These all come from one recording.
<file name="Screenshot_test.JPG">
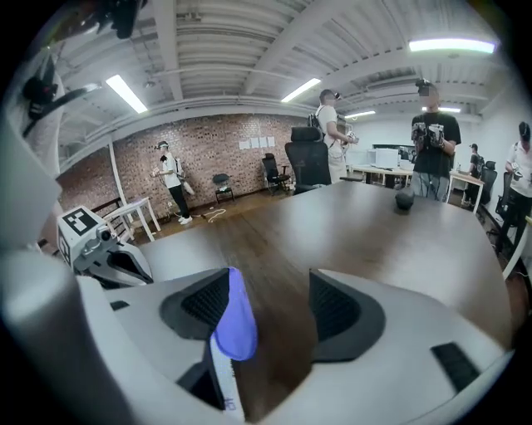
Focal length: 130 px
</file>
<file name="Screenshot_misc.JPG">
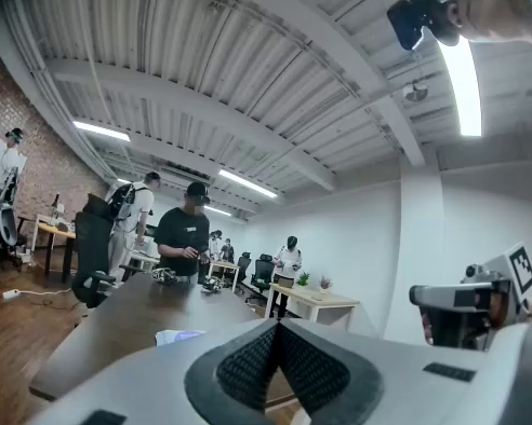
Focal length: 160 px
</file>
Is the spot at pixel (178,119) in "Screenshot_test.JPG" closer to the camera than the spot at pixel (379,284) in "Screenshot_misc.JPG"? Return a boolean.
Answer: false
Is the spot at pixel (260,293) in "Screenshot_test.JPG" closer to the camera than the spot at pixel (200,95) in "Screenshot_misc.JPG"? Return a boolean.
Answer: true
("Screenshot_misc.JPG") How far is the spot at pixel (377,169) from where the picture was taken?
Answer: about 244.5 cm
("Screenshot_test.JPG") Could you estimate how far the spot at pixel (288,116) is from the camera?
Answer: about 370.7 cm
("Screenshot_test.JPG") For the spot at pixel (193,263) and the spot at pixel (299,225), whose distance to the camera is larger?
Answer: the spot at pixel (299,225)
